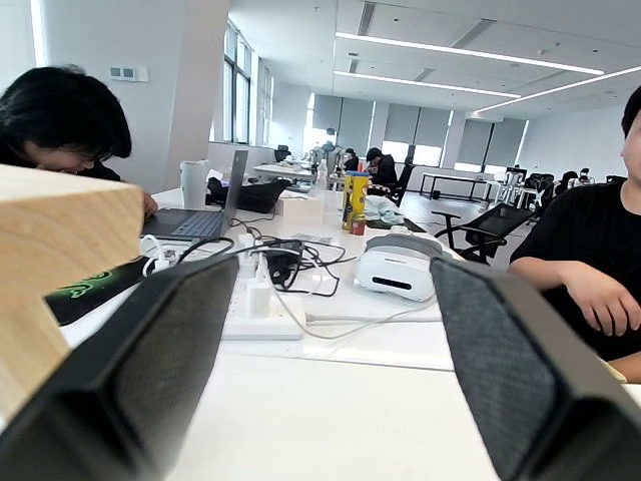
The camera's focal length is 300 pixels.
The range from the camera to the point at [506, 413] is 65 mm.
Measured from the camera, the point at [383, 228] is 1152 mm away.
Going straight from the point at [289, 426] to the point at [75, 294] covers 413 mm.
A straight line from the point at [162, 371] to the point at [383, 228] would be 1122 mm long.
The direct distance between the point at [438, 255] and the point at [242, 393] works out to 434 mm.
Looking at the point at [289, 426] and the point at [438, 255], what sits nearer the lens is the point at [289, 426].
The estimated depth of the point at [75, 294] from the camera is 471 mm.
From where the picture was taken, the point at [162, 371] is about 65 mm away.
